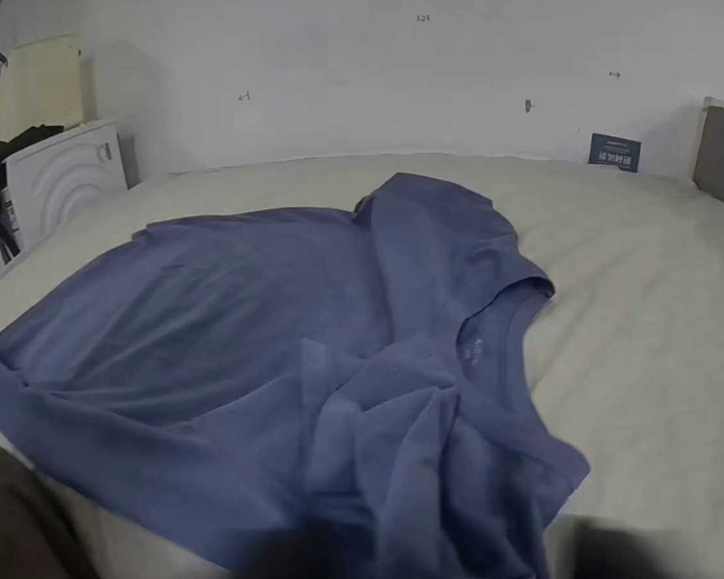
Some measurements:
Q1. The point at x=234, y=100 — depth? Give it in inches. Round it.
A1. 51 inches from the camera.

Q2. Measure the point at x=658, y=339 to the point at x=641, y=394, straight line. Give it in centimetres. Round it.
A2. It comes to 8 centimetres.

